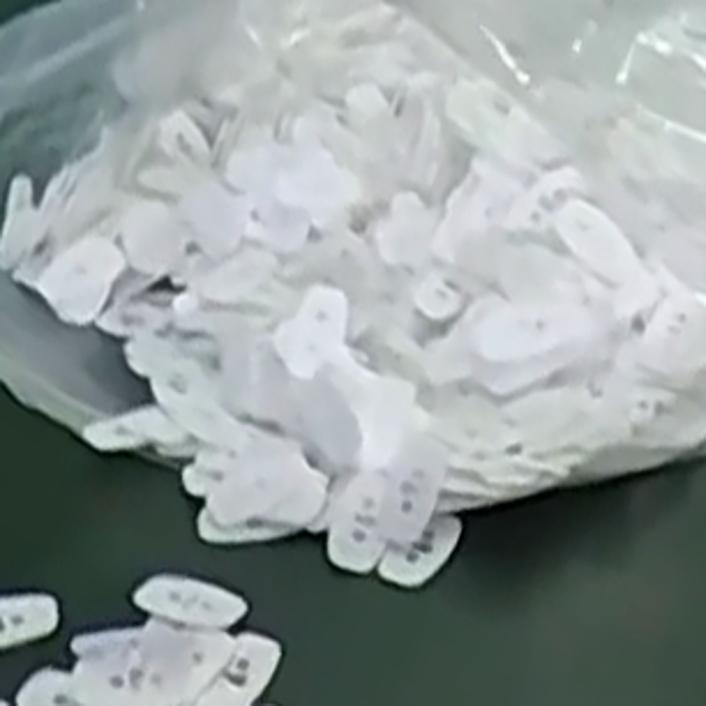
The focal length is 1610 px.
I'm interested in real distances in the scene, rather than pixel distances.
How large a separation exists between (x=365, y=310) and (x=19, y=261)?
144mm

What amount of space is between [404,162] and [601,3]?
6.29 inches

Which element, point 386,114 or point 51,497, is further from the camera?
point 386,114

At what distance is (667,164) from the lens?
520 mm

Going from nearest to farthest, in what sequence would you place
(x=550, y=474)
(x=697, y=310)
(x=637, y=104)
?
1. (x=550, y=474)
2. (x=697, y=310)
3. (x=637, y=104)

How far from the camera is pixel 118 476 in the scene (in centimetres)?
47.1

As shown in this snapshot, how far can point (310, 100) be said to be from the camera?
576 mm

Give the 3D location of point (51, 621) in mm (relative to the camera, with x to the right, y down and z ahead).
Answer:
(-79, 71, 427)

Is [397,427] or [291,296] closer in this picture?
[397,427]

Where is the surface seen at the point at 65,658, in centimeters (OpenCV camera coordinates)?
(-7.2, 7.7, 40.6)

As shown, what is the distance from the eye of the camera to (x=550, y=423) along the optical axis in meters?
0.466

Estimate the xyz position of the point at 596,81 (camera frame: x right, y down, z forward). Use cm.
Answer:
(8.6, -9.5, 56.8)

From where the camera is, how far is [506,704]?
1.452ft

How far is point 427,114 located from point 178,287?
0.104 meters

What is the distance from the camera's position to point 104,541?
45.1 cm

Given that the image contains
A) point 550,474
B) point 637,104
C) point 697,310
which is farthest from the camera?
point 637,104

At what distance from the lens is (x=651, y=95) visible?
1.822 feet

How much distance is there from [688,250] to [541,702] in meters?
0.150

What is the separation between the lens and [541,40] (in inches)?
22.65

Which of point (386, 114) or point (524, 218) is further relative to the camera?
point (386, 114)

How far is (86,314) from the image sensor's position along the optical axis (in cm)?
55.7

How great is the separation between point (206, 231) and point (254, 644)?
0.619 ft
